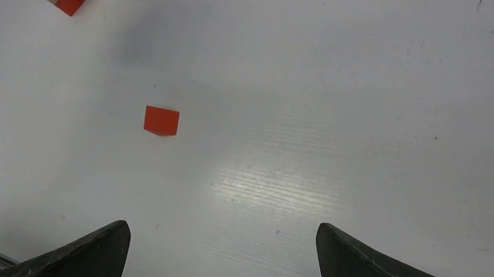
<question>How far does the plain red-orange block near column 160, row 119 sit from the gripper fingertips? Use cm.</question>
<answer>roughly 27.3 cm</answer>
